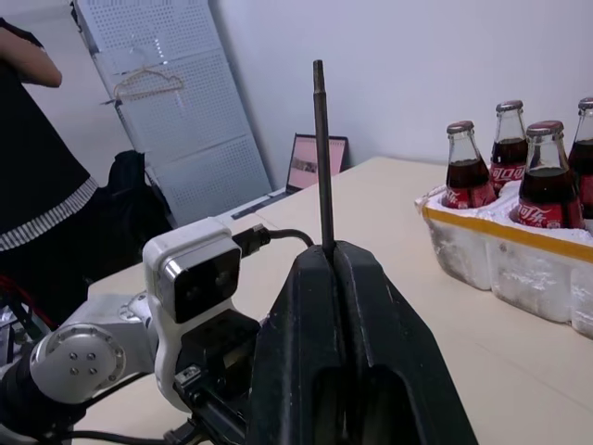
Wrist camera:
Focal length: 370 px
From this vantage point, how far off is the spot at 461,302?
41.3 centimeters.
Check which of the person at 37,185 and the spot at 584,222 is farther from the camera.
The person at 37,185.
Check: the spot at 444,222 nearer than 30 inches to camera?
Yes.
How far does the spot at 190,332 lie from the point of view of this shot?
20.2 centimeters.
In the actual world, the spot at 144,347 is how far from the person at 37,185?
85.3 centimeters.
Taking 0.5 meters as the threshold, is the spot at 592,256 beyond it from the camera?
No.
